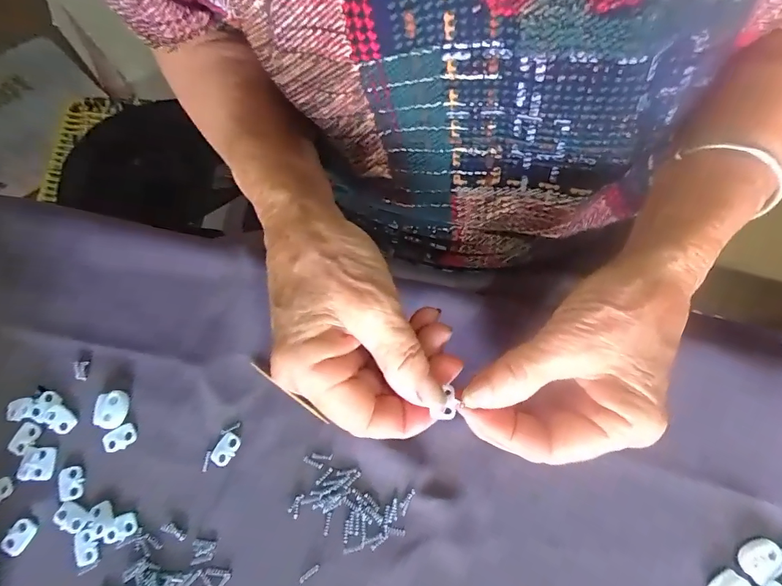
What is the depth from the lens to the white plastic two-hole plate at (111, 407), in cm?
26.0
